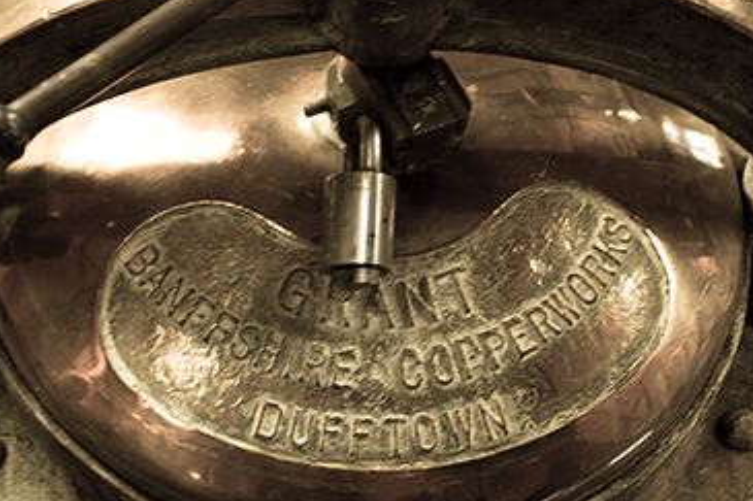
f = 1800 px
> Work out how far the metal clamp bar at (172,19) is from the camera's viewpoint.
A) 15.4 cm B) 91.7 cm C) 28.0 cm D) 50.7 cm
B)
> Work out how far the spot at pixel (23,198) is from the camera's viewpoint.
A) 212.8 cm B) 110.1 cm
B)
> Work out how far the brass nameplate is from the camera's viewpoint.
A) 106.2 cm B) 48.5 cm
A)
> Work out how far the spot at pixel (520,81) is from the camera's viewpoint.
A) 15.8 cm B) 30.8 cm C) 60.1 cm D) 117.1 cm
D)
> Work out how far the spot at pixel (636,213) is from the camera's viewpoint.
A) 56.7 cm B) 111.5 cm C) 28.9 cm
B)
